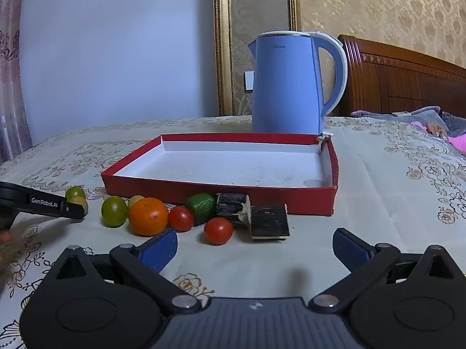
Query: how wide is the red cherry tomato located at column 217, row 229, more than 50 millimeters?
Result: no
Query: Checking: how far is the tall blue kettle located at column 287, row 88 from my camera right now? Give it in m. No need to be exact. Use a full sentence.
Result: The tall blue kettle located at column 287, row 88 appears at a camera distance of 0.44 meters.
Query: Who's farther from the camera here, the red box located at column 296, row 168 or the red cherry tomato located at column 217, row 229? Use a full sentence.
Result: Seen from the camera, of the red box located at column 296, row 168 and the red cherry tomato located at column 217, row 229 the further one is the red box.
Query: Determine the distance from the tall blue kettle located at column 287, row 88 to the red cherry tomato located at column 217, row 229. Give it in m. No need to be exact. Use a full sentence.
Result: distance from the tall blue kettle located at column 287, row 88 to the red cherry tomato located at column 217, row 229 is roughly 0.32 meters
